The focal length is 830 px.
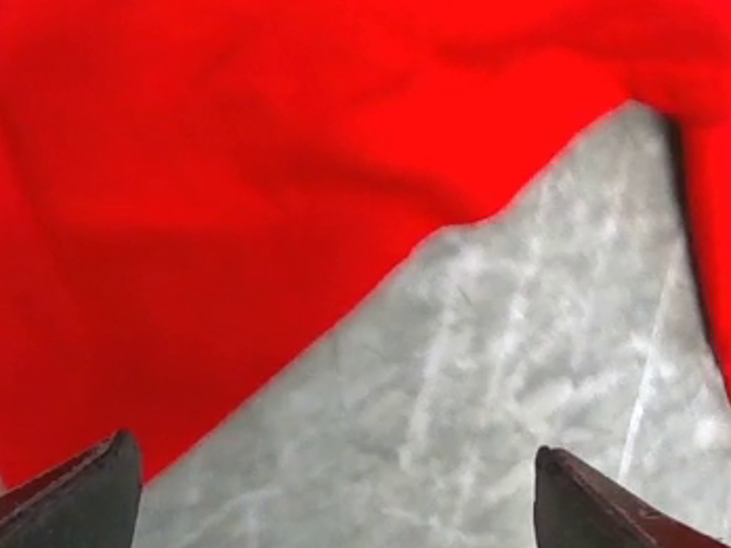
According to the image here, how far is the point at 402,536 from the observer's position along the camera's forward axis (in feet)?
0.889

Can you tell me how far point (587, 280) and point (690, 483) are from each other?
0.368 feet

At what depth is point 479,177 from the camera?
26.7cm

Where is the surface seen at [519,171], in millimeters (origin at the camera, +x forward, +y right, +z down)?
(278, 51, -34)

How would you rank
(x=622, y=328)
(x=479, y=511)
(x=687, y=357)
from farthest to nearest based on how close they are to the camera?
(x=687, y=357) > (x=622, y=328) > (x=479, y=511)

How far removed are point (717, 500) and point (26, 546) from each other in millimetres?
333

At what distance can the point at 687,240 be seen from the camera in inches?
13.20

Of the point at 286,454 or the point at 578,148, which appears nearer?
the point at 286,454

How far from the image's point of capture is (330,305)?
251mm

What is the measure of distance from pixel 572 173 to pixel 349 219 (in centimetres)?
9.6

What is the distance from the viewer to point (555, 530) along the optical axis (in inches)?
5.17

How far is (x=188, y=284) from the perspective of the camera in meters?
0.227

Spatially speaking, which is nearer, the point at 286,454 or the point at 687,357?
the point at 286,454

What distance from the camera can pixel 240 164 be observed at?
233 millimetres

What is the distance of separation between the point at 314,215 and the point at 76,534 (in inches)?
5.64

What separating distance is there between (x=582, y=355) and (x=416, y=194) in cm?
10.1

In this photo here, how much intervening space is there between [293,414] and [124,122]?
0.096 m

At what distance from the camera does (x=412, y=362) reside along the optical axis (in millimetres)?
270

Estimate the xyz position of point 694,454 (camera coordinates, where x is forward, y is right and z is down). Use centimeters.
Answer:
(34.6, 14.1, 7.8)

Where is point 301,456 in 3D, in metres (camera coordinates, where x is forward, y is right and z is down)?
(0.250, -0.020, 0.057)

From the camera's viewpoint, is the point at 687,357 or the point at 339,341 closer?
the point at 339,341

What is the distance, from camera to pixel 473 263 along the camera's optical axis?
28.0cm

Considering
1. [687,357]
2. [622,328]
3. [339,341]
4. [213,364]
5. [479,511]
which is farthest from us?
[687,357]
